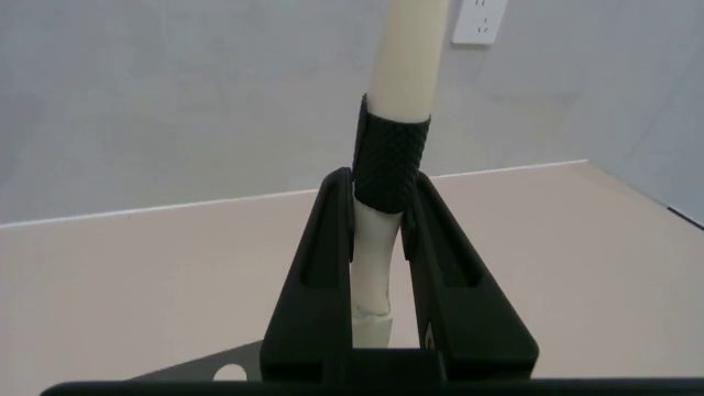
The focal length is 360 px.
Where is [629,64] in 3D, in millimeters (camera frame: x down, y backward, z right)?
(-289, -699, 568)

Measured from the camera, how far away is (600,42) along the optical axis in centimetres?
64.0

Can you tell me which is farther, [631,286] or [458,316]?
[631,286]

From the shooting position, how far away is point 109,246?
0.458 meters

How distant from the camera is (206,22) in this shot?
16.09 inches

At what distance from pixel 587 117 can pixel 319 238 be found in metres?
0.876

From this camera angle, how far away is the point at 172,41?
0.408 metres

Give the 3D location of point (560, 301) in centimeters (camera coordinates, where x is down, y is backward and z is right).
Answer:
(12.7, -47.6, 28.8)

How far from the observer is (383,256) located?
0.108 meters

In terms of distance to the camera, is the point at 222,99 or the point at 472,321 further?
the point at 222,99

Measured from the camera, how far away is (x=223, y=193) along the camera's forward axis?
54.7 centimetres

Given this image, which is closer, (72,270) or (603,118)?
(72,270)

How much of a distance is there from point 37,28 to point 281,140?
11.34 inches

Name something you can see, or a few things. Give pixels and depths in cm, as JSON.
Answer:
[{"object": "handle", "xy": [406, 99], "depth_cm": 8.1}]

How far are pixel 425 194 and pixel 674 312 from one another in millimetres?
599

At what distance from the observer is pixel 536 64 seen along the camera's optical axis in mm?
620

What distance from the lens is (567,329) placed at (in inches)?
17.36

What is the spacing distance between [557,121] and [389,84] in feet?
2.595
